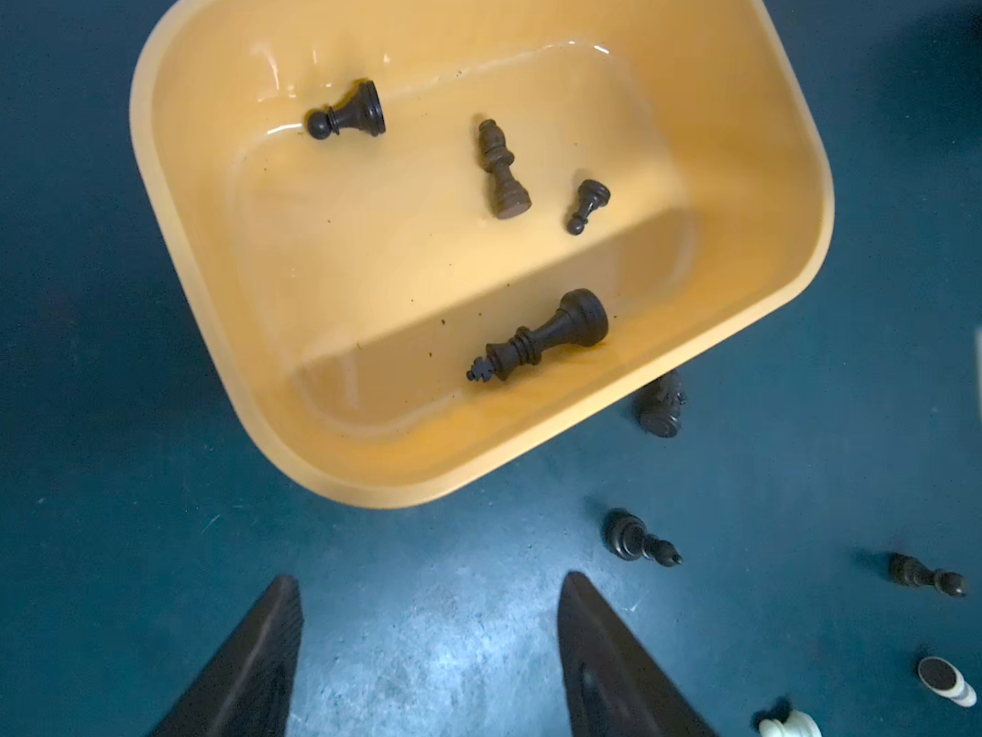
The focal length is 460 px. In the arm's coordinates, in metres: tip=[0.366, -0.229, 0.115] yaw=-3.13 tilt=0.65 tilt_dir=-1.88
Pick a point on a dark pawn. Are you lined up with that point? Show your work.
Dark pawn: at (357, 115)
Where the gripper would land if lowered straight down: (370, 514)
Gap right in the image ≈ -0.009 m
Gap up in the image ≈ 0.157 m
Image right, in the arm's axes = (cos(yaw), sin(yaw)) = (cos(-3.13), sin(-3.13)) = (-1.000, -0.012)
Image up, in the arm's axes = (-sin(yaw), cos(yaw)) = (0.012, -1.000)
Move = gap right * image right + gap up * image up = -0.009 * (-1.000, -0.012) + 0.157 * (0.012, -1.000) = (0.011, -0.157) m
New position = tip + move = (0.366, -0.229) + (0.011, -0.157) = (0.377, -0.386) m
Length of the move = sqrt(0.011^2 + (-0.157)^2) = 0.157 m
Lined up (within 0.02 m)? 0.157 >= 0.02, so no
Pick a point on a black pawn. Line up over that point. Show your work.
Black pawn: at (595, 195)
Where the gripper would land if lowered straight down: (370, 514)
Gap right in the image ≈ 0.103 m
Gap up in the image ≈ 0.136 m
Image right, in the arm's axes = (cos(yaw), sin(yaw)) = (cos(-3.13), sin(-3.13)) = (-1.000, -0.012)
Image up, in the arm's axes = (-sin(yaw), cos(yaw)) = (0.012, -1.000)
Move = gap right * image right + gap up * image up = 0.103 * (-1.000, -0.012) + 0.136 * (0.012, -1.000) = (-0.101, -0.137) m
New position = tip + move = (0.366, -0.229) + (-0.101, -0.137) = (0.265, -0.366) m
Length of the move = sqrt((-0.101)^2 + (-0.137)^2) = 0.170 m
Lined up before the move (within 0.02 m)? 0.170 >= 0.02, so no
